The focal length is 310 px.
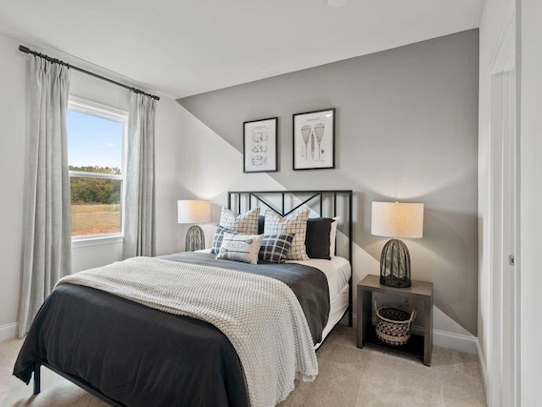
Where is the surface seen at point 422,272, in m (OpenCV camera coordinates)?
(1.38, 0.62, 2.81)

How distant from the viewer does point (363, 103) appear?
3074 mm

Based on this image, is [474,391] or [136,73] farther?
[136,73]

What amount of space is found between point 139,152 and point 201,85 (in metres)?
1.14

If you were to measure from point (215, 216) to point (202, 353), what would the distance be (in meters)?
2.84

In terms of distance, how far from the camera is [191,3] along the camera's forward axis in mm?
2244

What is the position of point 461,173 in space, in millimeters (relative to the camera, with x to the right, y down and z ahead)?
(1625, -252, 2641)

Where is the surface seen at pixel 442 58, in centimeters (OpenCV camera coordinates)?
(150, -127, 271)

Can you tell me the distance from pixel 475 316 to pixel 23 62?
459cm

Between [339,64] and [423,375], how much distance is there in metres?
2.87

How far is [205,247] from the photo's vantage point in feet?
13.5

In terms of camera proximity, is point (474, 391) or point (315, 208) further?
point (315, 208)

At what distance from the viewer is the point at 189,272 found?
7.21ft

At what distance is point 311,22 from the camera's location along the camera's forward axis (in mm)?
2484

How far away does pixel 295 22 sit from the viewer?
2.49m

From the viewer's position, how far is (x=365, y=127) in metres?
3.07

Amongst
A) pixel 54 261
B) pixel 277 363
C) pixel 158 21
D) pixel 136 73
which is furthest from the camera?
pixel 136 73

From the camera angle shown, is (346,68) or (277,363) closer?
(277,363)

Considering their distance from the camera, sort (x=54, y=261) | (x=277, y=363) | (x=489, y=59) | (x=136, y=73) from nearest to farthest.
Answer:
(x=277, y=363)
(x=489, y=59)
(x=54, y=261)
(x=136, y=73)

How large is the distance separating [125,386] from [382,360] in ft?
6.16

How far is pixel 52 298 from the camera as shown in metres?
1.94

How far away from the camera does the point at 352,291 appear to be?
311 centimetres

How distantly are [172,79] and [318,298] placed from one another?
3009mm
